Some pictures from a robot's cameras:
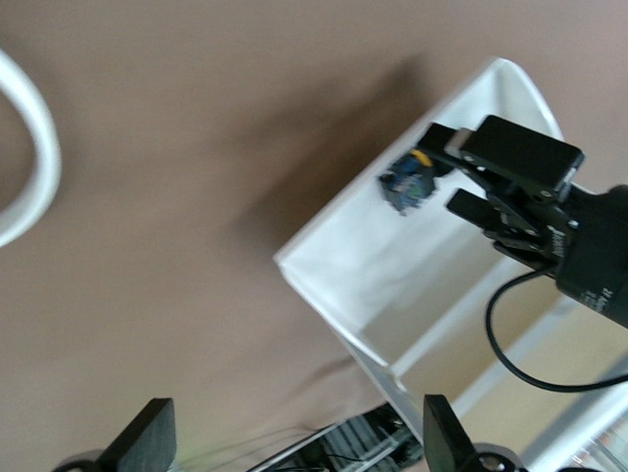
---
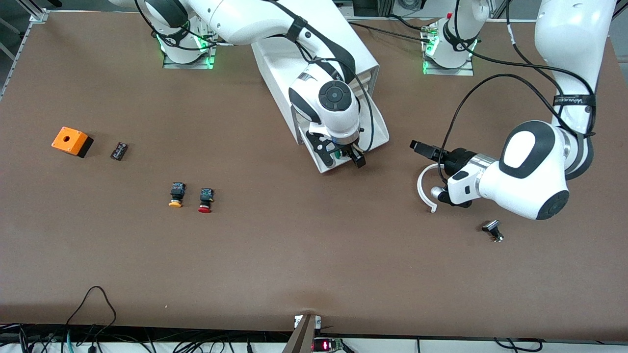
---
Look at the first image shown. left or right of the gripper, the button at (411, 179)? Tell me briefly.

Right!

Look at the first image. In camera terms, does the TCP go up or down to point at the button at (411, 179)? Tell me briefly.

Up, in the camera frame.

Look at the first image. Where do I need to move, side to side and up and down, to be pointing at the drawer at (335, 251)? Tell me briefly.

The offset is 1.6 centimetres to the right and 3.7 centimetres up.

